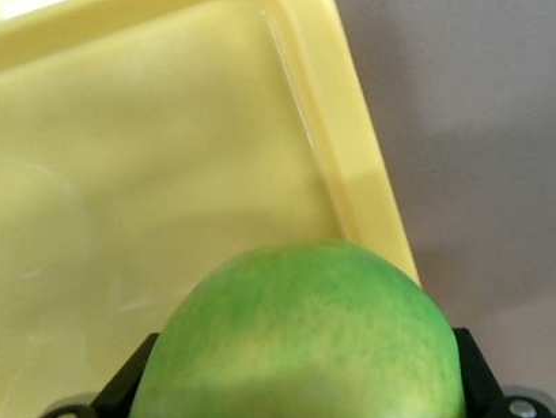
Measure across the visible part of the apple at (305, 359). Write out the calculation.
True size ≈ 6.8 cm
Edges: (150, 359), (457, 359)
Size in the image = 457 - 150 = 307 px
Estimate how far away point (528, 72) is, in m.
0.187
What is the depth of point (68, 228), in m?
0.203
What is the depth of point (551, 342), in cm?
22.7
